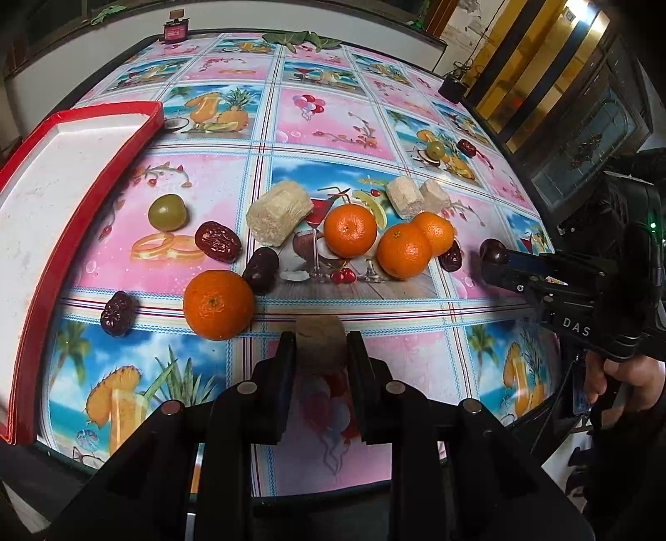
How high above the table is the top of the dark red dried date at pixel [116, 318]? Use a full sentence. Measured up from the table, the highest point of the dark red dried date at pixel [116, 318] is at 1.5cm.
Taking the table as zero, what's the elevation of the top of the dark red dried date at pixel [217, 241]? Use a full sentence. Measured up from the table, the highest point of the dark red dried date at pixel [217, 241] is at 1.6cm.
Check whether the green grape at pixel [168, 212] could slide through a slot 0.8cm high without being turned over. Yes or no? No
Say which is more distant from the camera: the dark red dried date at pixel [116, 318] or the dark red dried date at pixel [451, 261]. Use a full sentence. When the dark red dried date at pixel [116, 318] and the dark red dried date at pixel [451, 261] are compared by camera distance, the farther is the dark red dried date at pixel [451, 261].
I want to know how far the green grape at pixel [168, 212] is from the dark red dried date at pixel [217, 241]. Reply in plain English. Straight-line distance, the green grape at pixel [168, 212] to the dark red dried date at pixel [217, 241]: 4.1cm.
